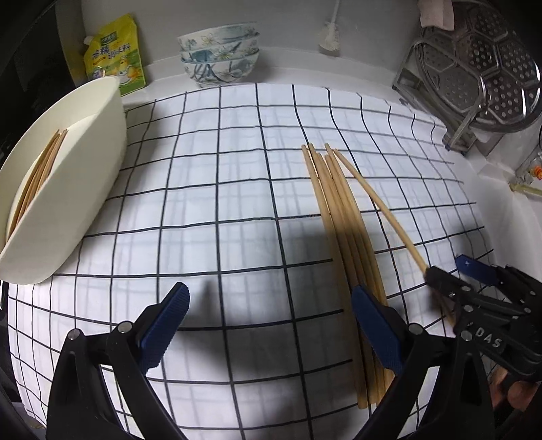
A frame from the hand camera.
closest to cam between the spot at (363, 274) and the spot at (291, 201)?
spot at (363, 274)

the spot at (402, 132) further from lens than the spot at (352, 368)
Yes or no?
Yes.

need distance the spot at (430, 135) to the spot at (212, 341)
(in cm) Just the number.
40.0

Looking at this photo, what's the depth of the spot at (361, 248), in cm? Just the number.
15.4

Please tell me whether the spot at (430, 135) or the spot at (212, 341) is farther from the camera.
spot at (430, 135)

